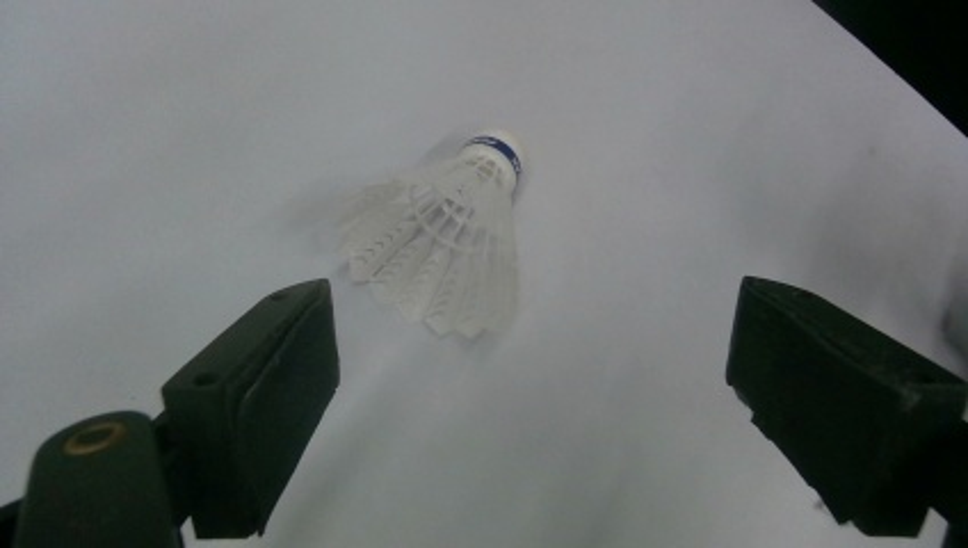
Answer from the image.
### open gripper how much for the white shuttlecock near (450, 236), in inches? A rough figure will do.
3 inches.

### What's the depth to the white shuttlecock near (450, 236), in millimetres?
199 millimetres.

